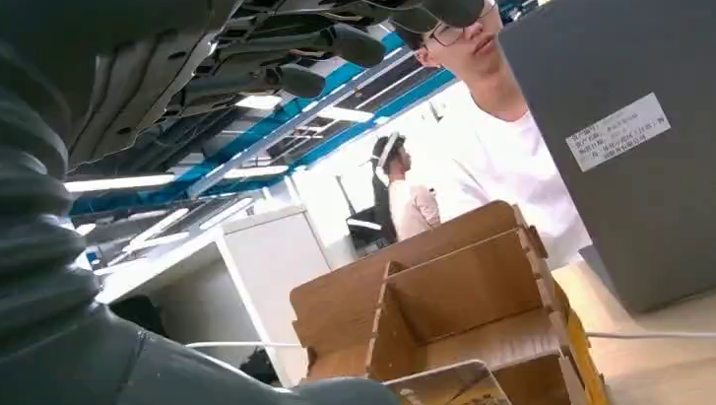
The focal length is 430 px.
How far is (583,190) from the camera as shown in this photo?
34.3 cm

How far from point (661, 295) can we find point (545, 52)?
22.3 centimetres

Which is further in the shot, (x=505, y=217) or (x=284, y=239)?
(x=284, y=239)

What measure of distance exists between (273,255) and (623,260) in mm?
450

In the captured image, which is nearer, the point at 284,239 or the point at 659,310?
the point at 659,310

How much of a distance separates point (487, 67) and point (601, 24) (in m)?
0.451

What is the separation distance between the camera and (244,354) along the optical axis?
78.5 cm

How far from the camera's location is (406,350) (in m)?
0.286

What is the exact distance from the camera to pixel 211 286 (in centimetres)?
77.0

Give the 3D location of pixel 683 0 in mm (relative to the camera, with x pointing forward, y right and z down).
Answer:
(297, 238, -147)

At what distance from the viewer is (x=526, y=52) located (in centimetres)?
33.4

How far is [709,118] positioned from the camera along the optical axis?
0.306m

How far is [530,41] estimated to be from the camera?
1.086 feet

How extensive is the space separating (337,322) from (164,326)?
59.8cm

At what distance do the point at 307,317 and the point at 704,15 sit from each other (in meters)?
0.382

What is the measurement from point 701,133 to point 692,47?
0.211ft

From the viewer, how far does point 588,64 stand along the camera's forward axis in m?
0.323

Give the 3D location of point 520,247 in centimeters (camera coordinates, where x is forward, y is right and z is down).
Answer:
(27.1, 10.6, 3.0)

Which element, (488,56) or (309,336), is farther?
(488,56)

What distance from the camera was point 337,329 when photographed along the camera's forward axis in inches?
14.00

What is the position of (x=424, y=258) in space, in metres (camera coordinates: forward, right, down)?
(0.318, 0.051, 0.042)
